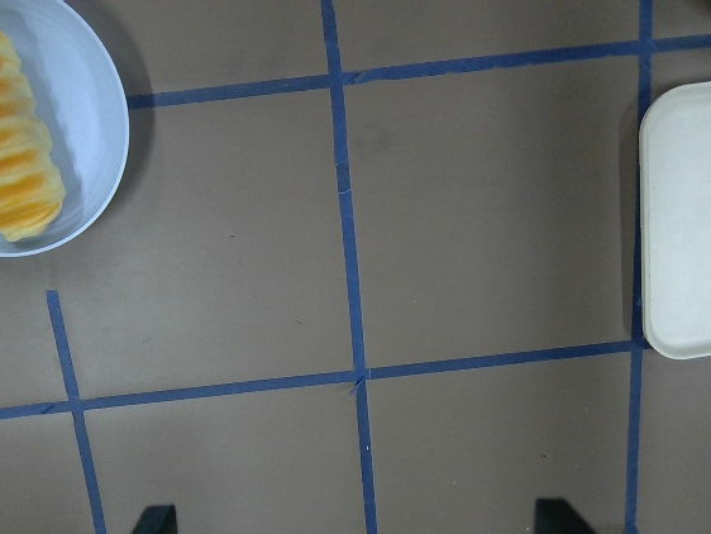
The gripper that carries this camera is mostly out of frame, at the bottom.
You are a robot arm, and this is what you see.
Where is the bread relative to my fingertips, in my own frame?
[A] right 9.0 inches, up 5.6 inches, forward 10.6 inches
[B] left 9.0 inches, down 5.6 inches, forward 10.6 inches
[C] left 9.0 inches, up 5.6 inches, forward 10.6 inches
[D] right 9.0 inches, down 5.6 inches, forward 10.6 inches
[C] left 9.0 inches, up 5.6 inches, forward 10.6 inches
Where is the white tray at column 676, row 129 relative to my fingertips, in my own frame?
[A] left 10.8 inches, up 6.3 inches, forward 12.5 inches
[B] right 10.8 inches, up 6.3 inches, forward 12.5 inches
[C] right 10.8 inches, down 6.3 inches, forward 12.5 inches
[D] left 10.8 inches, down 6.3 inches, forward 12.5 inches
[B] right 10.8 inches, up 6.3 inches, forward 12.5 inches
